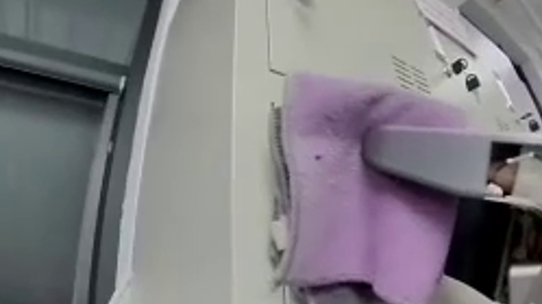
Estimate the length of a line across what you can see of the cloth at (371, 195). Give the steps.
Physical size ≈ 10.0 cm
Endpoints: (286, 181), (455, 210)
Apparent size = √((455 - 286)² + (210 - 181)²) = 171 px
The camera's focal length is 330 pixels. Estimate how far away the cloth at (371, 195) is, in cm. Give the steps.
Distance = focal length · physical size / apparent size = 330 · 10.0 / 171 = 19.3 cm
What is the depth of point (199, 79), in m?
0.313
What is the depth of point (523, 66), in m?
5.136
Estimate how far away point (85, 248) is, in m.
0.715
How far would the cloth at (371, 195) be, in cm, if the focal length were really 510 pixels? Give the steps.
Distance = focal length · physical size / apparent size = 510 · 10.0 / 171 = 29.8 cm
